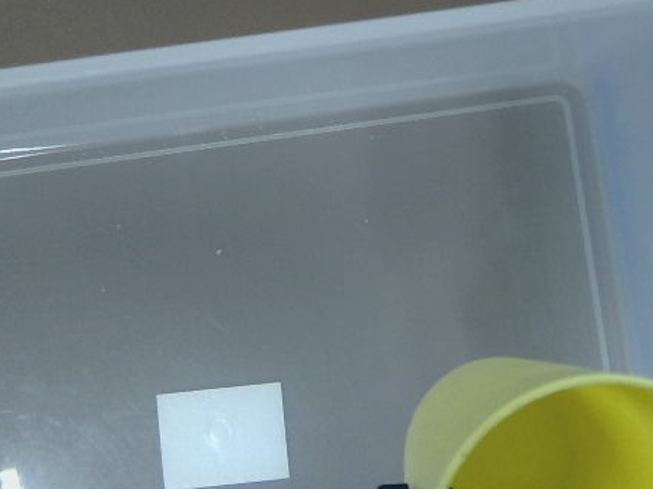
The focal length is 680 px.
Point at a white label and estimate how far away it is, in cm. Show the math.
Position in the image: (222, 436)
Endpoints: (161, 443), (284, 430)
Span in pixels = sqrt((284 - 161)^2 + (443 - 430)^2) = 124 px
True span: about 4.4 cm
Depth = focal length * true span / span in pixels = 680 * 4.4 / 124 = 24.1 cm
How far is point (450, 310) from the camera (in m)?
0.252
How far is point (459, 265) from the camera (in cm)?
25.2
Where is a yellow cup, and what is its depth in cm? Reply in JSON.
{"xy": [578, 451], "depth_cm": 21.3}
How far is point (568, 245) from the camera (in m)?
0.254
